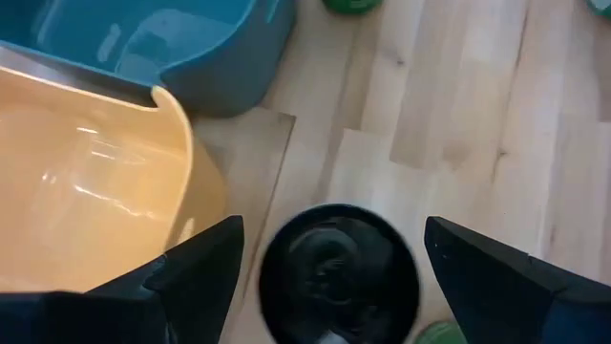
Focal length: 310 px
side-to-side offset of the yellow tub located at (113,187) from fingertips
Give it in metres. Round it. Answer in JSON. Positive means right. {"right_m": -0.18}
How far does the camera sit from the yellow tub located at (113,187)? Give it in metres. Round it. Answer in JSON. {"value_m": 0.27}
